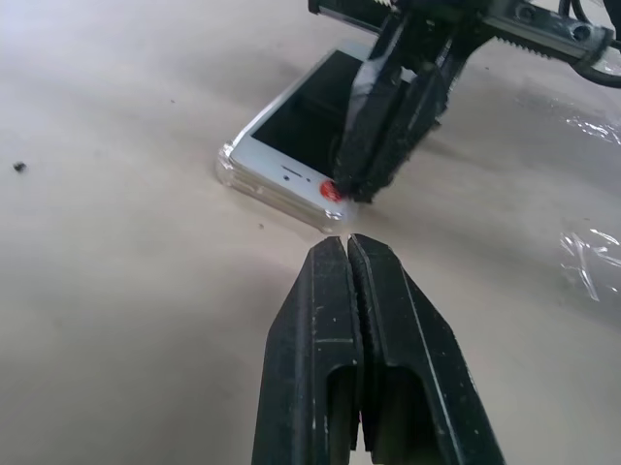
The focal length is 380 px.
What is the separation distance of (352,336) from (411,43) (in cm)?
12.3

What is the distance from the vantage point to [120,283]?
0.374 ft

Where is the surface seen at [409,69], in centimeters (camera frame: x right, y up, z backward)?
(3.7, 6.1, -14.1)

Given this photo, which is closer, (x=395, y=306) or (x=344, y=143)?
(x=395, y=306)

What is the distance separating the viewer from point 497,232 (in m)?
0.161

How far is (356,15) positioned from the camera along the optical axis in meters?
0.195

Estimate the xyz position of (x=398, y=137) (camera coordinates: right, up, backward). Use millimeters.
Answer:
(31, 34, -135)

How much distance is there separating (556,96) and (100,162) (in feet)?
0.939

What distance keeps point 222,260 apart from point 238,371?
3.8 centimetres

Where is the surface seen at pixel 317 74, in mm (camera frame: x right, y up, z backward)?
(4, 85, -205)

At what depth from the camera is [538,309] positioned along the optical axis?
0.456 feet

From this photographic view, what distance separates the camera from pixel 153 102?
17.0cm

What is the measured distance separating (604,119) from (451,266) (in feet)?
0.672

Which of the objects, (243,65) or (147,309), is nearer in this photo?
(147,309)

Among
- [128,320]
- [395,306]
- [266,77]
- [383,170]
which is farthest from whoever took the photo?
[266,77]

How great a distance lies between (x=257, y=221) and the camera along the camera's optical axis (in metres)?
0.140

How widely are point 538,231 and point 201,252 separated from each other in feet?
0.470

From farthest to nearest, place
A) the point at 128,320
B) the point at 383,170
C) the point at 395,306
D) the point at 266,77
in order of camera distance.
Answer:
the point at 266,77
the point at 383,170
the point at 128,320
the point at 395,306

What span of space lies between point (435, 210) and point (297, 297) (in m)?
0.107

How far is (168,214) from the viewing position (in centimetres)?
13.3

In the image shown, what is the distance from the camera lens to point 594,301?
147 mm

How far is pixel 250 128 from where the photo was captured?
0.549ft

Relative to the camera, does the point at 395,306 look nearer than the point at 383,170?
Yes
